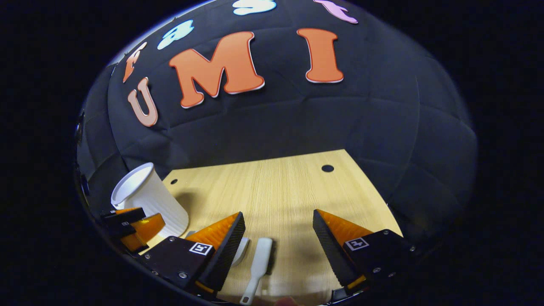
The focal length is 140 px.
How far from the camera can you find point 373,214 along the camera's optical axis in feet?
0.89

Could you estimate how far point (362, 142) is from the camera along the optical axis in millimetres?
498

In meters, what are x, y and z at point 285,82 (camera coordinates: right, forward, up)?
(0.052, 0.375, 0.307)

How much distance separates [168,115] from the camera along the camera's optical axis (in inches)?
16.34

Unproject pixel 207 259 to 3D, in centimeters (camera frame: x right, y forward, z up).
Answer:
(-3.9, 6.3, -6.7)

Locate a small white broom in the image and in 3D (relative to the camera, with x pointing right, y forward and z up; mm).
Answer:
[260, 263], at (-17, 207, -214)

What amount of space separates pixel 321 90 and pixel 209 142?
18.76 inches

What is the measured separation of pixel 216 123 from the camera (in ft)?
1.57

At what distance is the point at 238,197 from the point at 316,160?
0.33 m

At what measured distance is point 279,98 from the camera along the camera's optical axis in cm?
41.6

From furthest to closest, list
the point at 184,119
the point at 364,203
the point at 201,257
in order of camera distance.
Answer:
1. the point at 184,119
2. the point at 364,203
3. the point at 201,257

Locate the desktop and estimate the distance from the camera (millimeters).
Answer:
(276, 187), 449 millimeters

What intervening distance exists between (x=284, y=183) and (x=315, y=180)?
4.13 inches

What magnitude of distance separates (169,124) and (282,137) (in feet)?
1.56

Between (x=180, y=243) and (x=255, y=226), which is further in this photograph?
(x=255, y=226)

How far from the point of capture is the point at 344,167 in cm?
46.5

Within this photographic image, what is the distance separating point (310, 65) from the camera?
1.061 feet

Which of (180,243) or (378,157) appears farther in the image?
(378,157)

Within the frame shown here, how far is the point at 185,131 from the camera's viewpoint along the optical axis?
48.0cm

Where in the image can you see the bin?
[148,199]
